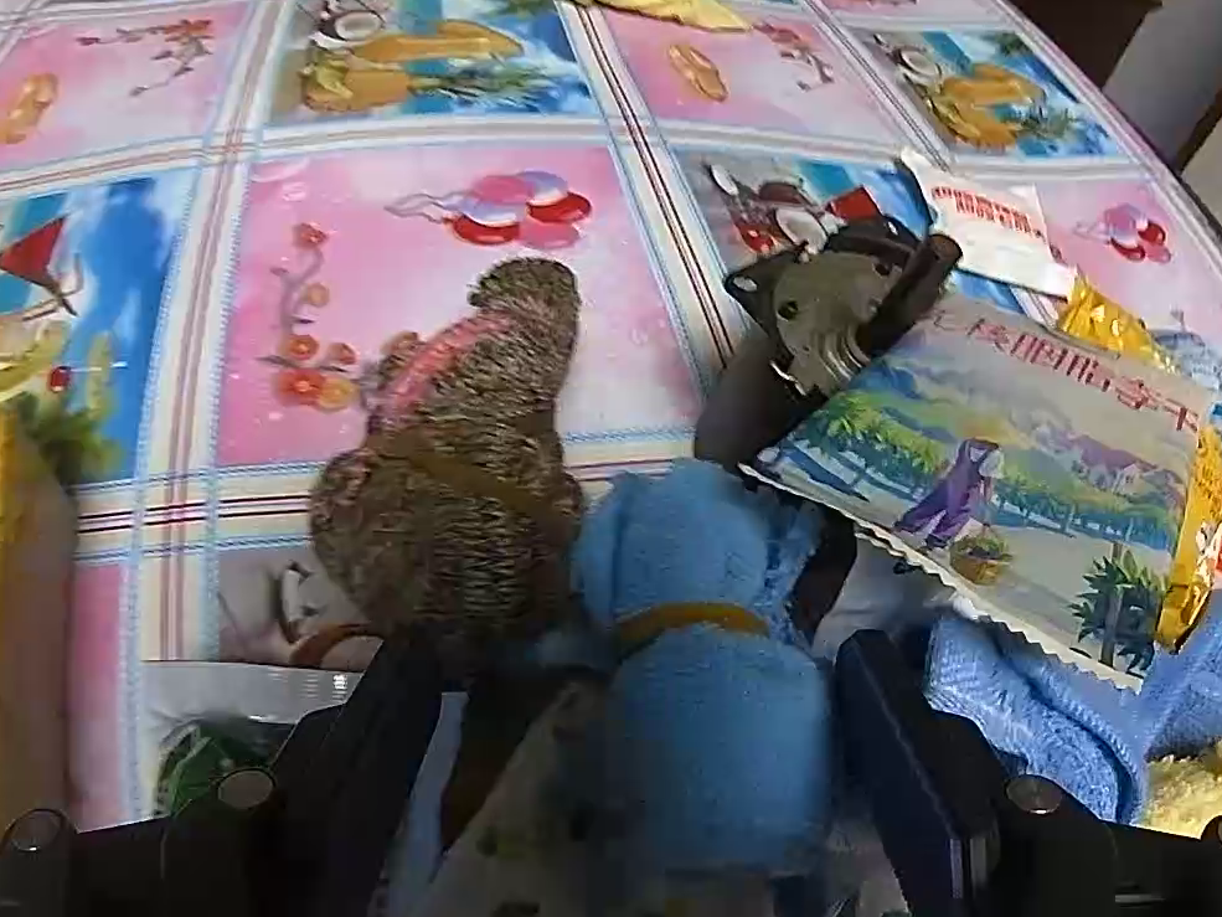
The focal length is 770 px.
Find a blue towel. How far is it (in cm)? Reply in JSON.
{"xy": [710, 753], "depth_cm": 10.0}
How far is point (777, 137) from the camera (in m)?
0.291
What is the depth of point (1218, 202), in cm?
100.4
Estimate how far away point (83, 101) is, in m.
0.228
